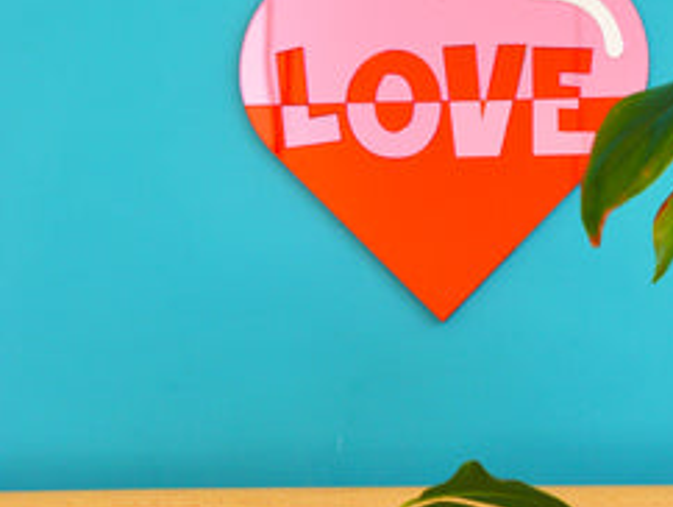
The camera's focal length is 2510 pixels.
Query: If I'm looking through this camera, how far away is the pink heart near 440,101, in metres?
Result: around 1.8 m
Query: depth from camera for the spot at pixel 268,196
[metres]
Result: around 1.8 m
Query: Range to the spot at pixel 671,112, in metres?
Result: around 1.1 m
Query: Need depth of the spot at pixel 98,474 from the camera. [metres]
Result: around 1.8 m
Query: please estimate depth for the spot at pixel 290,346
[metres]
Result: around 1.8 m
